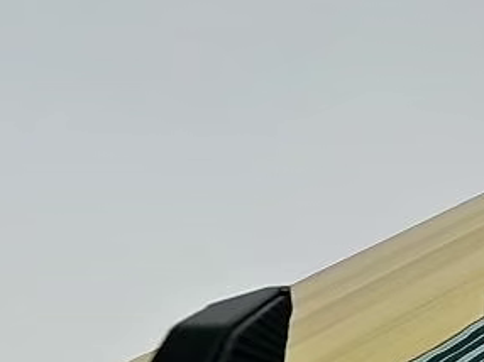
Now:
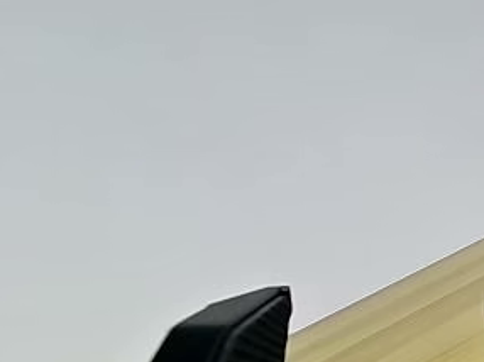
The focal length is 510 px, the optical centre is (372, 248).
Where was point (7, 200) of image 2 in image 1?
out of view
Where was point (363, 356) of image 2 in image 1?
[339, 312]
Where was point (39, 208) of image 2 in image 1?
[3, 158]
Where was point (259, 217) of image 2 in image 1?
[235, 174]
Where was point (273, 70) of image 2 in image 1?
[249, 21]
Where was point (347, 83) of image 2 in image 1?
[326, 38]
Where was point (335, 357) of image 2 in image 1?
[312, 314]
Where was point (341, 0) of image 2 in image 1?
out of view
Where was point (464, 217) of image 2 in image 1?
[442, 181]
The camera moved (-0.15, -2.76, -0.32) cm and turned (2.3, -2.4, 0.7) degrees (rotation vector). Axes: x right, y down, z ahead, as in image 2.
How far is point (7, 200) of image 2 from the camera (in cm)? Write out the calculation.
Same point in image 1: out of view, so can't triangulate
Depth by eye ≈ 61.1 cm
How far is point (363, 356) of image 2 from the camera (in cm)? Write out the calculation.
Same point in image 1: (339, 312)
Lens distortion: small
Without the rotation = (339, 312) rotated by (-2.3, 2.4, -0.7) degrees = (361, 333)
Shift in y = 333 - 356 = -23 px
Pixels from centre = 333 - 248 = 85 px
Depth = (focal length × move down - pixels from centre × move ahead) / shift = (510 × (-2.76) - 85 × (-0.32)) / (-23) = (-1407.6 - (-27.2)) / (-23) = -1380.4 / (-23) = 60.0 cm
